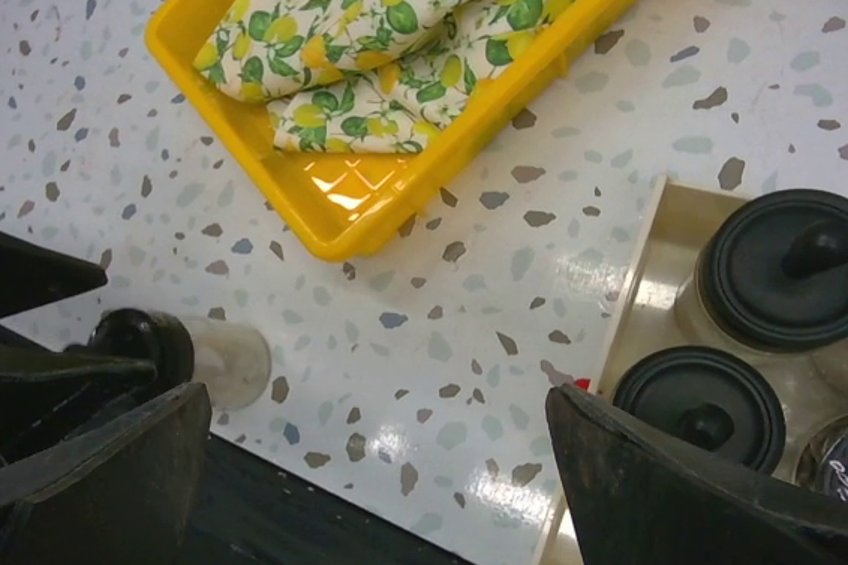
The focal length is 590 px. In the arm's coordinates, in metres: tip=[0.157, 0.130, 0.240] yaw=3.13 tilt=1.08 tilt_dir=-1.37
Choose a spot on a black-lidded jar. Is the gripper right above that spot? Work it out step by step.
Black-lidded jar: at (703, 396)
Going straight down, the gripper lands at: (517, 405)
Offset right in the image ≈ 0.089 m
Offset up in the image ≈ 0.001 m
Image right, in the arm's axes = (cos(yaw), sin(yaw)) = (cos(3.13), sin(3.13)) = (-1.000, 0.012)
Image up, in the arm's axes = (-sin(yaw), cos(yaw)) = (-0.012, -1.000)
Move = offset right · image right + offset up · image up = 0.089 · (-1.000, 0.012) + 0.001 · (-0.012, -1.000) = (-0.089, 0.000) m
Goal = tip + move = (0.157, 0.130) + (-0.089, 0.000) = (0.068, 0.130) m
Distance to move = √((-0.089)² + 0.000²) = 0.089 m
Lined up (within 0.02 m)? 0.089 ≥ 0.02, so no
